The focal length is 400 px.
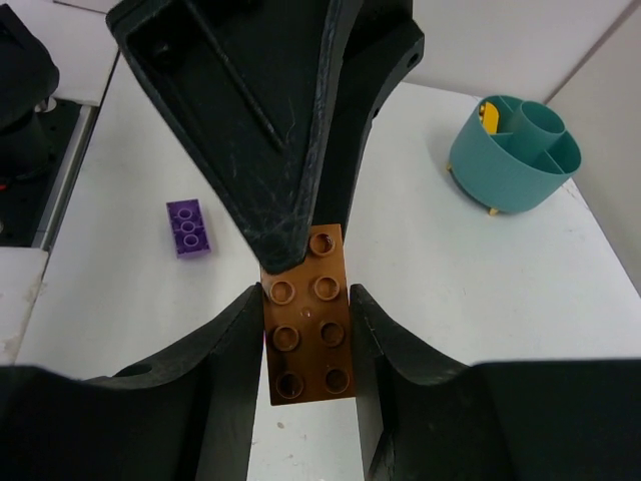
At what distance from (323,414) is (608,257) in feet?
1.547

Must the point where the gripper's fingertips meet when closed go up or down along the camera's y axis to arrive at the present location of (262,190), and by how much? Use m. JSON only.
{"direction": "up", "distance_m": 0.034}

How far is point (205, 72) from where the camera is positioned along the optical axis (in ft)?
0.361

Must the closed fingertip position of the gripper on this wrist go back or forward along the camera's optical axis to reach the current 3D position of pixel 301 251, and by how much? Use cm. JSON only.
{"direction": "back", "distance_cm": 3.1}

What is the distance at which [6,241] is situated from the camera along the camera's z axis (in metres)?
0.348

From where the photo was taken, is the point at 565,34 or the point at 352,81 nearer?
the point at 352,81

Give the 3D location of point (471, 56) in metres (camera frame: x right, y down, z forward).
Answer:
(0.248, -0.311, 0.655)

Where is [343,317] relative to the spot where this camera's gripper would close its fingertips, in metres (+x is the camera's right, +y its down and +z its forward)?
(0.012, 0.007, -0.009)

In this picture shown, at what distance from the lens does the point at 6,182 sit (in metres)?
0.370

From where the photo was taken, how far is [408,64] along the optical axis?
185 mm

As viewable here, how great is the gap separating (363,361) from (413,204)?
428mm

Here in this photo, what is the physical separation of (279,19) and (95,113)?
0.451 m

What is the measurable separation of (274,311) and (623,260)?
0.641 m

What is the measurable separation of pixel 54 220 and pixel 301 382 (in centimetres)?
35.4

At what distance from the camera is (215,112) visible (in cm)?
11.2

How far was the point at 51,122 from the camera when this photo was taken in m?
0.430

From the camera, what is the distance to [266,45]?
109 millimetres

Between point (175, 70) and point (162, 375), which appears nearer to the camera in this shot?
point (162, 375)

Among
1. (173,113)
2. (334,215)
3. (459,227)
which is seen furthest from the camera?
(459,227)

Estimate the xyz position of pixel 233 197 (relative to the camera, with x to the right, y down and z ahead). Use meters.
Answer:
(-0.026, -0.013, 0.115)

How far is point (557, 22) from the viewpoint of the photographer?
616 mm

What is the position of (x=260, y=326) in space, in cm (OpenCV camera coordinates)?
(-2.0, 2.7, 12.7)

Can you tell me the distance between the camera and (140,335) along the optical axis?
338 mm

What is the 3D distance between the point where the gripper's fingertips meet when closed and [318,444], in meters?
0.228

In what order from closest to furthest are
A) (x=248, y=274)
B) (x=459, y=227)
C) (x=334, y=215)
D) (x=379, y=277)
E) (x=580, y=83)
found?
(x=334, y=215), (x=248, y=274), (x=379, y=277), (x=459, y=227), (x=580, y=83)

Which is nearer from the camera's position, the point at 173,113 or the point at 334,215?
the point at 173,113

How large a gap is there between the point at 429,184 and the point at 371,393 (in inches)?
19.18
